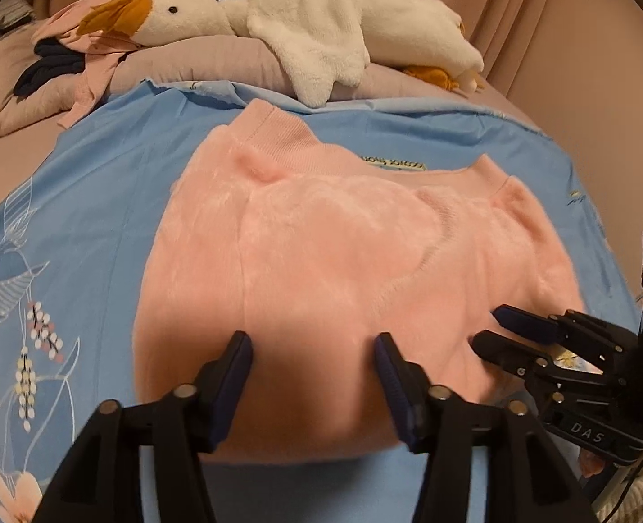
The depth of the spot at x=145, y=189 is 205 mm.
The spot at x=233, y=301 is at a depth of 117 mm.
The spot at x=255, y=475 is at a depth of 110 mm.
Ranking the spot at x=444, y=200 and the spot at x=228, y=112 by depth, the farther comes out as the spot at x=228, y=112.
A straight line from the spot at x=121, y=309 to the spot at x=145, y=189 would be 117 mm long.
From the viewpoint of this photo, the spot at x=121, y=309 is 146 mm away.
The spot at x=369, y=262 has a depth from the camera of 140 mm.
